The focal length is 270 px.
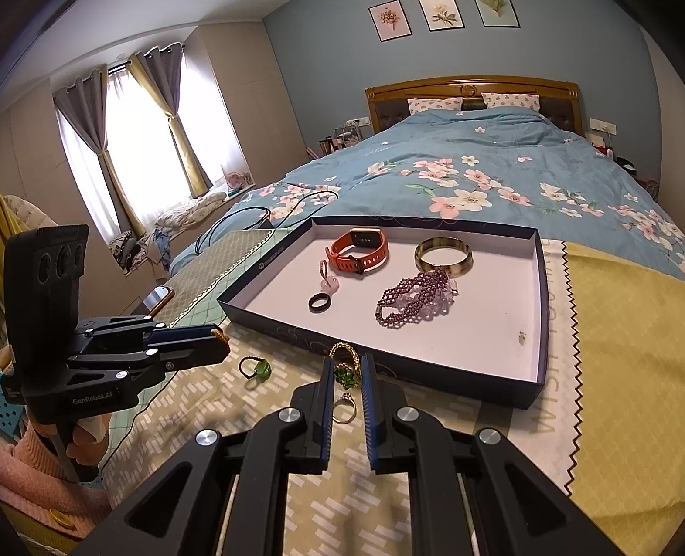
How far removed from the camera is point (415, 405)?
0.155m

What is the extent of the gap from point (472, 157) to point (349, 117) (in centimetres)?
196.4

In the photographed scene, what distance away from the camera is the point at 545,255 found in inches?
8.95

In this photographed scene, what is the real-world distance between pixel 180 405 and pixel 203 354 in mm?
110

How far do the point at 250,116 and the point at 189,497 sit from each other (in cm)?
281.4

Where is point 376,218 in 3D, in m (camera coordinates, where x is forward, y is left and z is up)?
(0.329, -0.042, 0.075)

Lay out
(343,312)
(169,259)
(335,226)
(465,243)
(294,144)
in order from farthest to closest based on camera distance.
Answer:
(294,144)
(169,259)
(335,226)
(465,243)
(343,312)

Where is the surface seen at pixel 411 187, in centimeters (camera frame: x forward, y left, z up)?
(58.2, -15.8, 21.2)

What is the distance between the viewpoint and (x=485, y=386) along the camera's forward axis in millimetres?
130

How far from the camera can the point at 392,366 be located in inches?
6.53

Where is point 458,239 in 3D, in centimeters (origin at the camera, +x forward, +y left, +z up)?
(27.5, -12.8, 4.4)

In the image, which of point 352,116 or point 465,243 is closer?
point 465,243

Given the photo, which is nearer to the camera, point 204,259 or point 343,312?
point 343,312

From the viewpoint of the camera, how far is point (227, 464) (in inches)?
2.40

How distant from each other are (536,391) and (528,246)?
0.587 ft

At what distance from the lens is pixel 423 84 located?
1.688 metres

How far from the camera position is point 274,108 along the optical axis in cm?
235.4

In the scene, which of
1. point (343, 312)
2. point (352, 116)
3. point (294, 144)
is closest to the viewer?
point (343, 312)

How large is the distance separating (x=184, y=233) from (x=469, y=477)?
2.311 meters

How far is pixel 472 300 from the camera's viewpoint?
0.214m

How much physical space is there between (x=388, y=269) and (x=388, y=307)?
5.8 cm

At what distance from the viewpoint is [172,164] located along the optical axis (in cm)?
200.2
